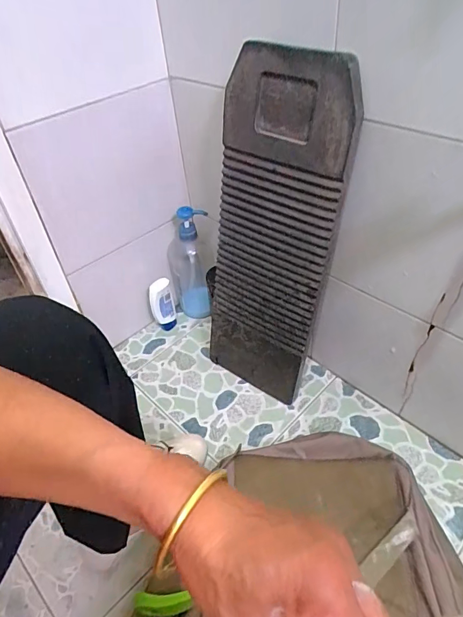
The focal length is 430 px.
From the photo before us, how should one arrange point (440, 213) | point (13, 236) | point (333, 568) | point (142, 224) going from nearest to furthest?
1. point (333, 568)
2. point (440, 213)
3. point (13, 236)
4. point (142, 224)

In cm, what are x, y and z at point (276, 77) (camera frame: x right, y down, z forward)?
(5.6, -28.7, 52.9)

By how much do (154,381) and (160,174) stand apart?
476 millimetres

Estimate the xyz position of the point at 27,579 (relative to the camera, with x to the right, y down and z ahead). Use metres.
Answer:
(-0.288, 0.383, 0.603)

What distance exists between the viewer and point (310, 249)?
1.987ft

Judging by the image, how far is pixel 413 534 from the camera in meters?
0.524

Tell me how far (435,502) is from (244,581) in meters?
0.586

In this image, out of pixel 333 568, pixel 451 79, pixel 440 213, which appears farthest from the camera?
pixel 451 79

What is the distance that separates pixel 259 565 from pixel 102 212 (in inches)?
39.47

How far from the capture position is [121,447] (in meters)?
0.229

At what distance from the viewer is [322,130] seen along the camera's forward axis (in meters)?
0.515

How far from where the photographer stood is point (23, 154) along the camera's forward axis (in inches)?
36.61

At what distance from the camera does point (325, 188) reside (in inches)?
21.65

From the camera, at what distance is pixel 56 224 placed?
1071 millimetres

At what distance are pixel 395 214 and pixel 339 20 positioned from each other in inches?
9.20

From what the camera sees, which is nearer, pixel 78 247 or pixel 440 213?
pixel 440 213

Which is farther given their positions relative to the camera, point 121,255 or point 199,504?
point 121,255

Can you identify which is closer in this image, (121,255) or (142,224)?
(121,255)

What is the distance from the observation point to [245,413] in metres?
0.779

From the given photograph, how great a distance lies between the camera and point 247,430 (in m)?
0.755

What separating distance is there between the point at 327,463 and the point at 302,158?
1.482 ft

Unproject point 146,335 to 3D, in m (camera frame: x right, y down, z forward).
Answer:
(-0.186, 0.058, 0.932)

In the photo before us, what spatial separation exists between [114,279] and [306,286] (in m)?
0.423
